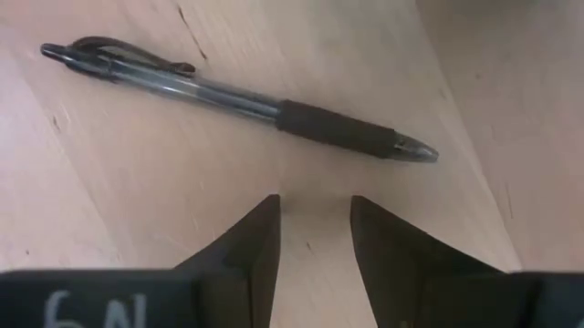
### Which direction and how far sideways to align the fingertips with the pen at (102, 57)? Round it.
Left by 8 centimeters

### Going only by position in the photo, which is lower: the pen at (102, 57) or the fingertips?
The fingertips

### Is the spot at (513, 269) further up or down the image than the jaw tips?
Down

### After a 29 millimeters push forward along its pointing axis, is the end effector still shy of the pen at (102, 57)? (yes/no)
No

